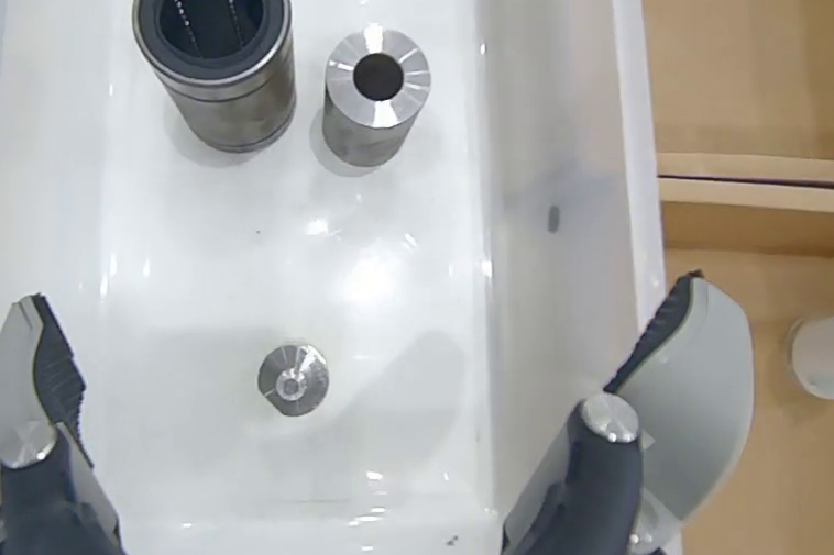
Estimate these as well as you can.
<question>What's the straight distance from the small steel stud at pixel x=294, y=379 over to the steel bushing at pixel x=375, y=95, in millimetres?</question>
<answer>approx 107 millimetres</answer>
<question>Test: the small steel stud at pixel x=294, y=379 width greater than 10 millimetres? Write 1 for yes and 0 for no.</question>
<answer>1</answer>
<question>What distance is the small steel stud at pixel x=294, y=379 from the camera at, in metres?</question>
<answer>The camera is 0.179 metres from the small steel stud at pixel x=294, y=379.</answer>
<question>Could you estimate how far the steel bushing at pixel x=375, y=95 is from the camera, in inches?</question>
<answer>Roughly 7.7 inches from the viewpoint.</answer>
